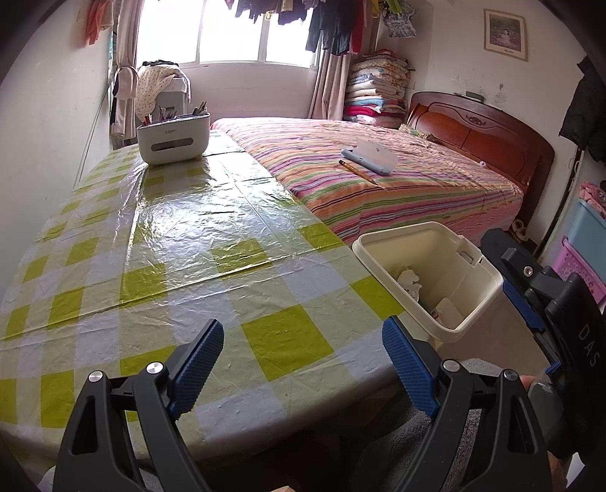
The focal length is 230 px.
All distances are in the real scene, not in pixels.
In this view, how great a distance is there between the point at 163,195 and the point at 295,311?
33.9cm

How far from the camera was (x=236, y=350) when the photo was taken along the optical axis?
0.531 feet

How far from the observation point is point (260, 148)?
670 millimetres

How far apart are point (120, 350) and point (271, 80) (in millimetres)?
3002

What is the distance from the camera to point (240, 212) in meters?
0.327

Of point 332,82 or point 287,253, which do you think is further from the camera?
point 332,82

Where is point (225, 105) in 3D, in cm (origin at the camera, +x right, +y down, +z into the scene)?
(-88.9, -173.8, 215.1)

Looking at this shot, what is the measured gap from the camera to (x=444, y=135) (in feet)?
5.752

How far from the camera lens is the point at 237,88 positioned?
81.72 inches

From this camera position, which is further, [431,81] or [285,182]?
[431,81]

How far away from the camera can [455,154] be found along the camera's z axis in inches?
56.04

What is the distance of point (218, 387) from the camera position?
13.6cm

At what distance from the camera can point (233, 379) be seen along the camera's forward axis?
143 mm

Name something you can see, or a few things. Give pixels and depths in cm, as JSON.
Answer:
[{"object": "blue-white case", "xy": [369, 156], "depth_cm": 56.5}, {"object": "cream trash bin", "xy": [474, 264], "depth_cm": 31.3}, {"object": "grey-white organiser box", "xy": [173, 137], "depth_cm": 45.0}, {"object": "striped bed", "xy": [379, 181], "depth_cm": 49.0}, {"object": "yellow-and-white checked tablecloth", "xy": [189, 245], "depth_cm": 25.5}]

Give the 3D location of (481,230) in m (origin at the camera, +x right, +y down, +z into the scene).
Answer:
(0.870, -0.132, 0.888)

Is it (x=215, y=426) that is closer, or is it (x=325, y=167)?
(x=215, y=426)

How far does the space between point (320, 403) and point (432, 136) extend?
240.5cm

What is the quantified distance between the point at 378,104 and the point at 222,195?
8.254 ft
